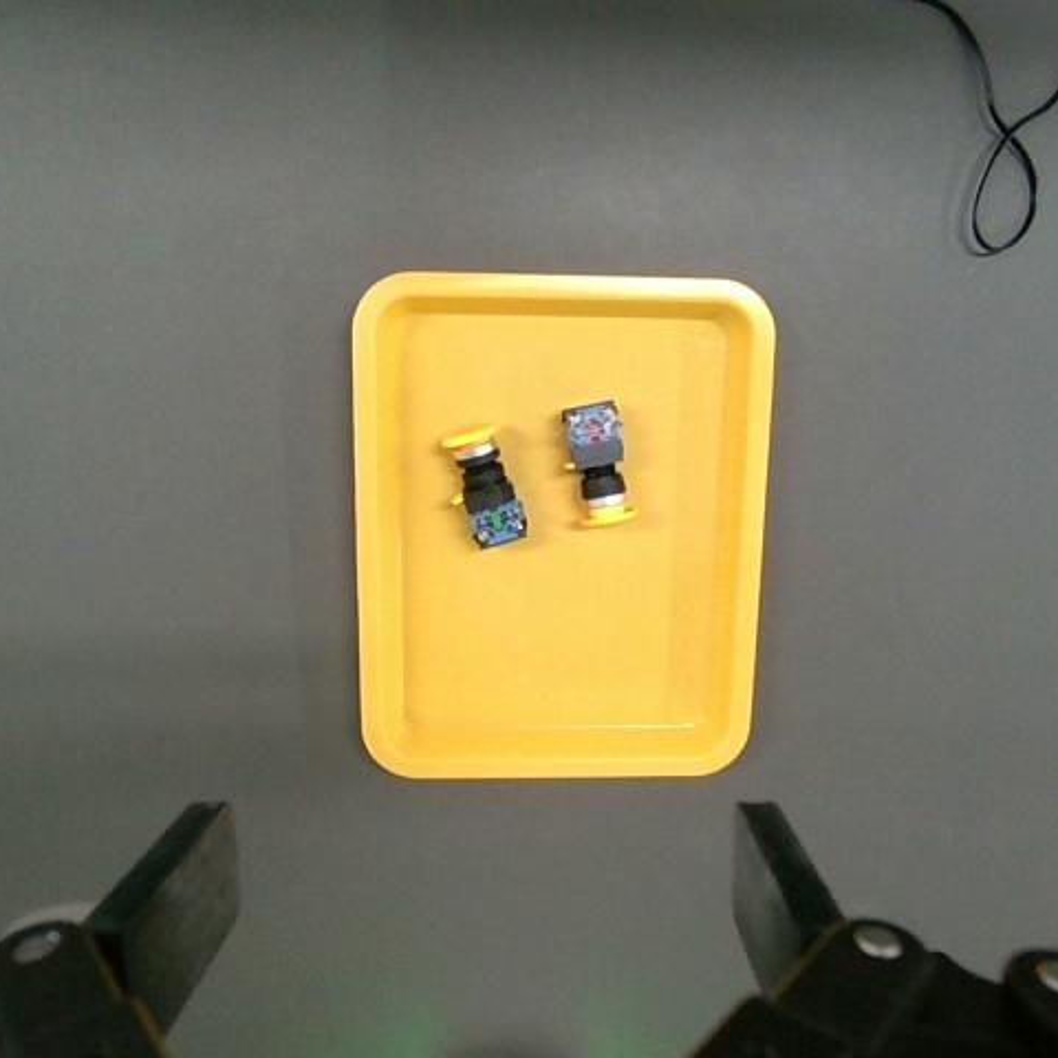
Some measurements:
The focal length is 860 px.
Input: If I'm looking through this camera, how far away is the tray at pixel (x=565, y=651) in inches? Tell me briefly.
Output: Depth: 23.6 inches.
Input: width of the tray at pixel (x=565, y=651) in inches? Tell me briefly.
Output: roughly 10.4 inches
